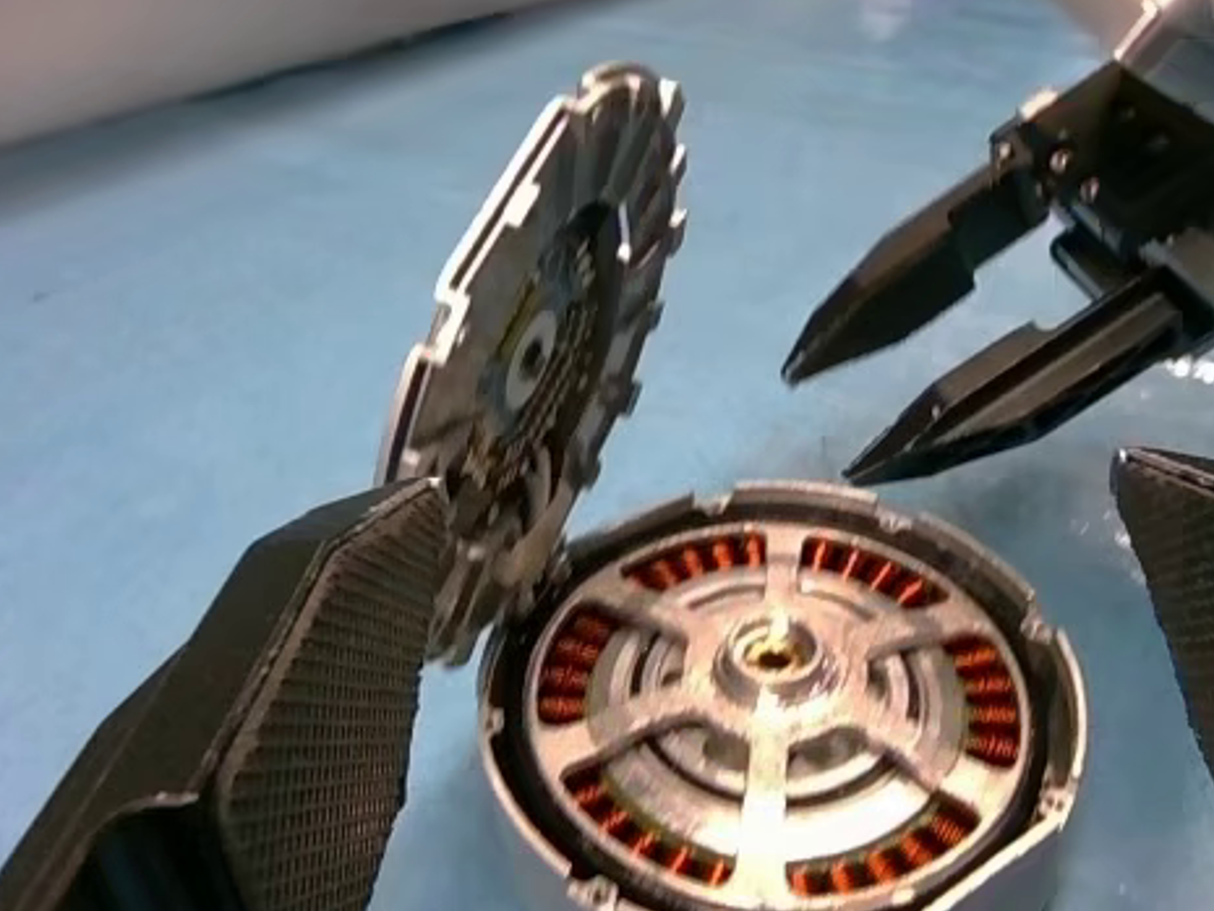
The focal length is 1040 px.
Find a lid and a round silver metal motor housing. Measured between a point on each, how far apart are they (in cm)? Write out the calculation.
Lid: at (515, 385), depth ≈ 14.1 cm
Round silver metal motor housing: at (789, 719), depth ≈ 15.1 cm
Difference across the image ≈ 6.3 cm
Depth difference = 15.1 - 14.1 = 1.0 cm
Distance = √(difference across the image² + depth difference²) = √(6.3² + 1.0²) = 6.4 cm
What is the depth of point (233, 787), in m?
0.062
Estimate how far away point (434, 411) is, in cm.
11.6
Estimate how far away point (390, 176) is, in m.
0.440
